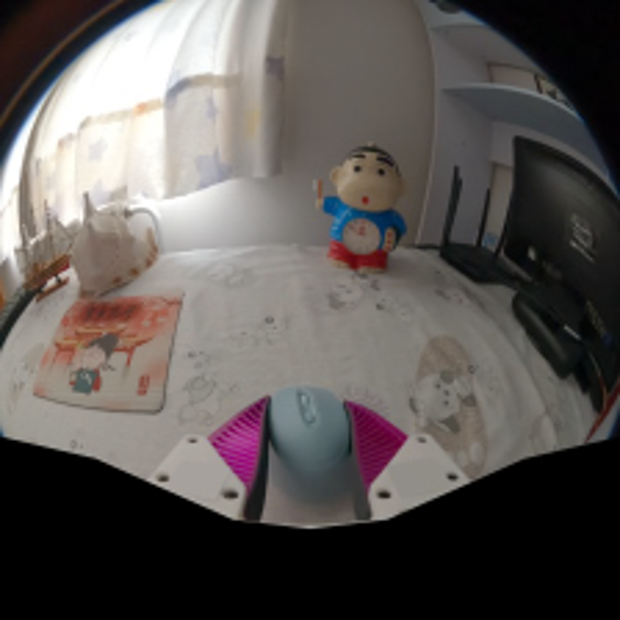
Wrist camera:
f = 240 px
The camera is 7.6 inches above the work surface.
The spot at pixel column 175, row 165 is 7.2 inches above the work surface.
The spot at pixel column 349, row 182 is 5.9 inches above the work surface.
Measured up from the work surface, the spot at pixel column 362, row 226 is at 3.2 inches.
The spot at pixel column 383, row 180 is 6.4 inches above the work surface.
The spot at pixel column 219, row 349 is 0.0 inches above the work surface.
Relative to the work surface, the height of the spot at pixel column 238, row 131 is 10.0 inches.
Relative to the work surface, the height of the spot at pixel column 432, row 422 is 0.0 inches.
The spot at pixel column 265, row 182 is 4.0 inches above the work surface.
